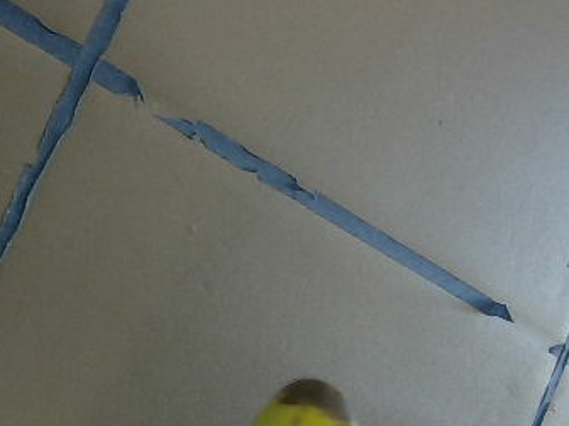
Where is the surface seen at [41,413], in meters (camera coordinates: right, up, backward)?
(-0.102, -0.085, -0.325)

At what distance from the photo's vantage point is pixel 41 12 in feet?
0.99

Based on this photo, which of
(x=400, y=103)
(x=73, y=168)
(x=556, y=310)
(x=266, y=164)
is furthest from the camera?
(x=556, y=310)

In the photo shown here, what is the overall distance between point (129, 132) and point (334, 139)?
116mm

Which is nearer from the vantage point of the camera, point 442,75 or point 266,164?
point 266,164

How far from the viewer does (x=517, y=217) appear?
19.88 inches

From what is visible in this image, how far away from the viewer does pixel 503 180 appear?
0.49 meters

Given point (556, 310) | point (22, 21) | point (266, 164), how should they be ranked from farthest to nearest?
point (556, 310), point (266, 164), point (22, 21)

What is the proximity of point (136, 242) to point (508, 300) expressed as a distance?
26.8 centimetres

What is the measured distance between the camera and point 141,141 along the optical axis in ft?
1.10

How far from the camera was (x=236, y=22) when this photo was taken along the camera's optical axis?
358 millimetres

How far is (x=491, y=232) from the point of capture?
1.614 ft

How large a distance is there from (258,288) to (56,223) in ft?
0.37

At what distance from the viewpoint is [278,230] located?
390 mm

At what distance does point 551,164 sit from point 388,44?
161 mm

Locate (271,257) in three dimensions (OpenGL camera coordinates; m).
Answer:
(-0.006, -0.022, -0.390)

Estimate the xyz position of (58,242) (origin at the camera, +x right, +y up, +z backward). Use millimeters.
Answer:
(-93, -12, -319)

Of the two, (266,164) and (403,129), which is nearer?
(266,164)

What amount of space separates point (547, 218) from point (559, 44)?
10.9cm

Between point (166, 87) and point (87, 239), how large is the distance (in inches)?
2.94

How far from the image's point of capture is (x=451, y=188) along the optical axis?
46.4 centimetres

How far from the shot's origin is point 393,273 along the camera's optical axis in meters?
0.44

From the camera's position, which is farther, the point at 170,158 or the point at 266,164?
the point at 266,164
